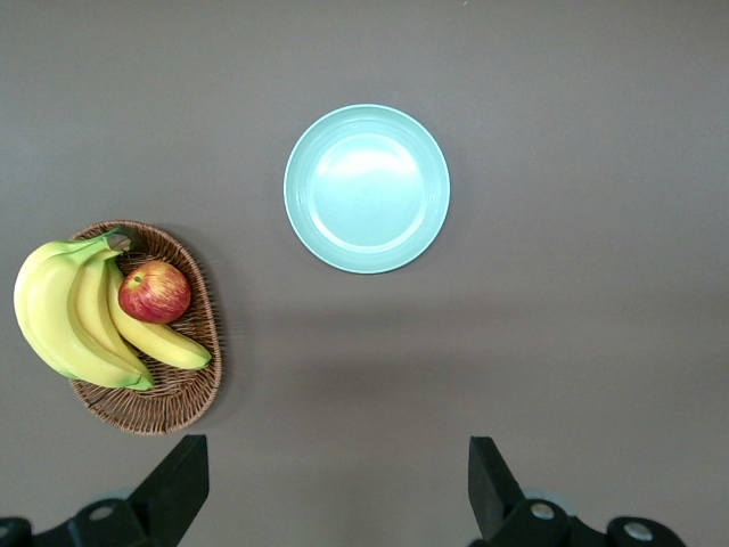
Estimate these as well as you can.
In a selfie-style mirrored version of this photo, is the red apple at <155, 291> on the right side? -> yes
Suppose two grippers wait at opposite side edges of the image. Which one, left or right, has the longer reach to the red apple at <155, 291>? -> right
